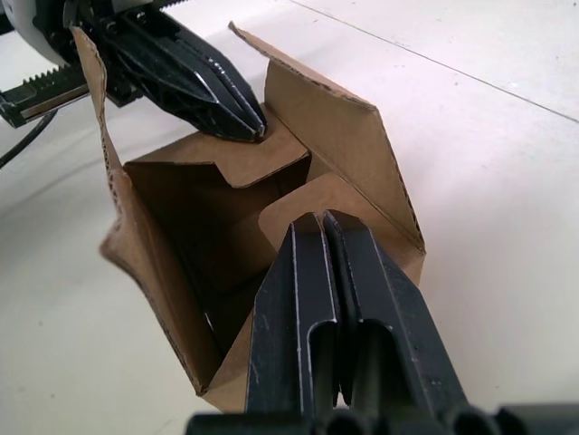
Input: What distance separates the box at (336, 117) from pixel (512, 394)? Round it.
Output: About 5 inches
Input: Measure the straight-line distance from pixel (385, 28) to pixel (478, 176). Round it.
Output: About 8 inches
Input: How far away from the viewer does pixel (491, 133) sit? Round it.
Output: About 9 inches
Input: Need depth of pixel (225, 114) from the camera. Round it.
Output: About 5 inches
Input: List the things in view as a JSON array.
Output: ["open cardboard box", "black gripper in the foreground", "second black gripper", "black cable", "white surface"]
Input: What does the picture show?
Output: Two black robot grippers are at an open brown cardboard box on a white surface.
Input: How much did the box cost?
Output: Can't tell from the photo.
